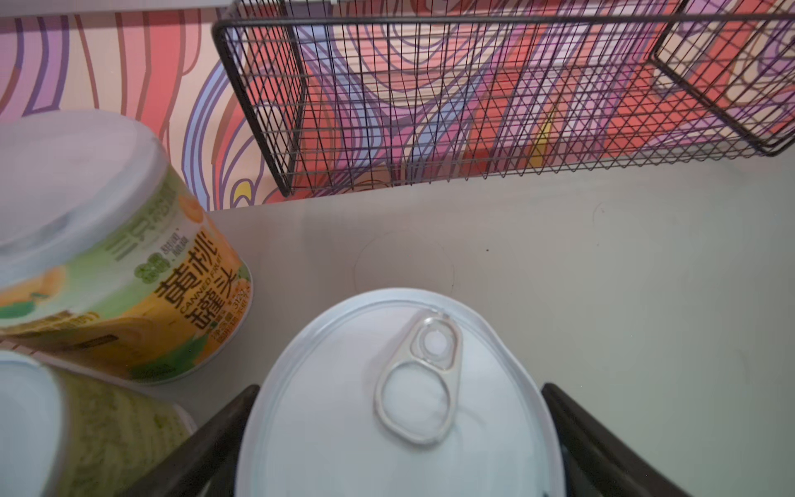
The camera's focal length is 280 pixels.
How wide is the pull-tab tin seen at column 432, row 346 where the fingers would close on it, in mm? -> Maybe 21 mm.
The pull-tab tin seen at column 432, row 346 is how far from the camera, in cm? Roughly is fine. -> That's 8 cm.
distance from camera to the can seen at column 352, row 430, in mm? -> Approximately 73 mm.
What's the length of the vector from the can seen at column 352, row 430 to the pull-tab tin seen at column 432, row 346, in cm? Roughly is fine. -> Close to 3 cm.
